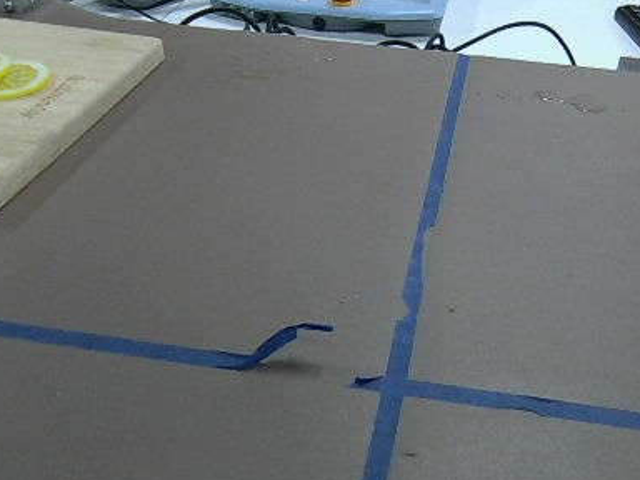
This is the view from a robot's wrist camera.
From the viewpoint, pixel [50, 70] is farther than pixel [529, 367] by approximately 22.2 centimeters.
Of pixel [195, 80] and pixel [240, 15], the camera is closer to pixel [195, 80].
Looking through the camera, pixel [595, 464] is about 29.8 centimeters away.
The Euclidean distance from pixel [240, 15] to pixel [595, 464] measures 81.5 centimeters.
